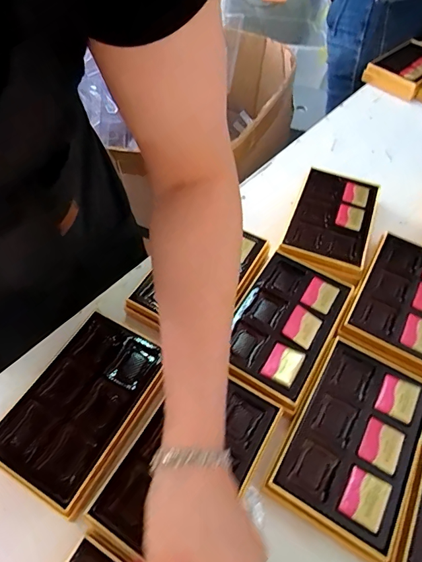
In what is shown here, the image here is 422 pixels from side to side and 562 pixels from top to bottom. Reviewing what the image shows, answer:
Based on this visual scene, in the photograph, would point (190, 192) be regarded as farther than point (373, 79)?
No

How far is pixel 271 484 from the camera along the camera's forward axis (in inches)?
13.74

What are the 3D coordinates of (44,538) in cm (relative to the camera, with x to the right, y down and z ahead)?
(-13.7, 21.2, 33.5)

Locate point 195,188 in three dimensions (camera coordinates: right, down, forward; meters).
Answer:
(-0.011, -0.065, 0.283)

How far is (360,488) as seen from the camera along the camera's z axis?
349mm

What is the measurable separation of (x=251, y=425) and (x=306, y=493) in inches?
2.76

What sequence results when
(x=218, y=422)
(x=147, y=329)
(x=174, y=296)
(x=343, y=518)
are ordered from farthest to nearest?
(x=147, y=329)
(x=343, y=518)
(x=174, y=296)
(x=218, y=422)

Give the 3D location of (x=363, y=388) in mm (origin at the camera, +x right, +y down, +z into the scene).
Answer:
(148, 104, 404)

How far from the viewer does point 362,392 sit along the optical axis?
1.318 ft

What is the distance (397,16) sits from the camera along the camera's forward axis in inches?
38.38

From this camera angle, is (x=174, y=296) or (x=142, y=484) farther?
(x=142, y=484)

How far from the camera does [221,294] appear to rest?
0.953 feet

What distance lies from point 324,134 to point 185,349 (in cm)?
56.8

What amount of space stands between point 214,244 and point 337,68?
942 millimetres

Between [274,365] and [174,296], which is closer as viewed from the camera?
[174,296]

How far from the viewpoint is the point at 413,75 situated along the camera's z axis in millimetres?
817

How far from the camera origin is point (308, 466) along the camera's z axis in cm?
36.0

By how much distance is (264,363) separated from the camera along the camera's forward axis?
0.41 m

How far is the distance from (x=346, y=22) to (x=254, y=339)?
90.0cm

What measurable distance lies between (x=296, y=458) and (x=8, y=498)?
0.25 meters

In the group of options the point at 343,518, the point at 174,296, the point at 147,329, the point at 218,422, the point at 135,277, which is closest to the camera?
the point at 218,422

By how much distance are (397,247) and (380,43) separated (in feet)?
2.17

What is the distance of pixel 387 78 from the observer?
80.2cm
